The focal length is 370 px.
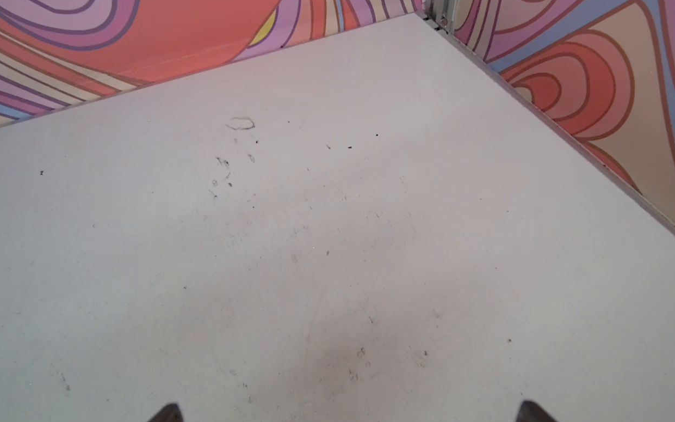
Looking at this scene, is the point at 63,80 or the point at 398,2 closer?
the point at 63,80

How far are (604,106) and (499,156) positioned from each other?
0.134 metres

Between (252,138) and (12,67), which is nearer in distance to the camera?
(252,138)

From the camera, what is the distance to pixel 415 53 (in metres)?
0.441

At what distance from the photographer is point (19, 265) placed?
290mm

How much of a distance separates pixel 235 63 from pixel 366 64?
0.517ft

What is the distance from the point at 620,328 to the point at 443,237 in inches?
4.96

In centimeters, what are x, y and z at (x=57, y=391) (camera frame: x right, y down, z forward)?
(-17.7, 10.7, 23.3)

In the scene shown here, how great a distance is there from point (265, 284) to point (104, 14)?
13.55 inches

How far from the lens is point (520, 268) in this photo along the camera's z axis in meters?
0.266

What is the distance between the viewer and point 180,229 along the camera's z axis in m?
0.303

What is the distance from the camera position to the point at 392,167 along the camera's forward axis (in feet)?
1.091

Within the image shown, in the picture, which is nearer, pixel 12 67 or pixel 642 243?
pixel 642 243

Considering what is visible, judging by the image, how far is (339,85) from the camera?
0.410m

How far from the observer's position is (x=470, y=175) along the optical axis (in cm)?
32.2

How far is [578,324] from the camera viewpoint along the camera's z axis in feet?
0.786

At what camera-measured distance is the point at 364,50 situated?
1.474 feet

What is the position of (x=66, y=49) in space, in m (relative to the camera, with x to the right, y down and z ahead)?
(-0.297, -0.166, 0.407)

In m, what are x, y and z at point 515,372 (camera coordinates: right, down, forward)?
(0.111, 0.094, 0.224)

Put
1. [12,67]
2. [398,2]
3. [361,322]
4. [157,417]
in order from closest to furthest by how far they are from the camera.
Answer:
[157,417]
[361,322]
[12,67]
[398,2]

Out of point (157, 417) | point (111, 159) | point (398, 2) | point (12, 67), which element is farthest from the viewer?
point (398, 2)

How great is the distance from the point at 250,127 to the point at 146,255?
153 millimetres

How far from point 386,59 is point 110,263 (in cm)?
34.7
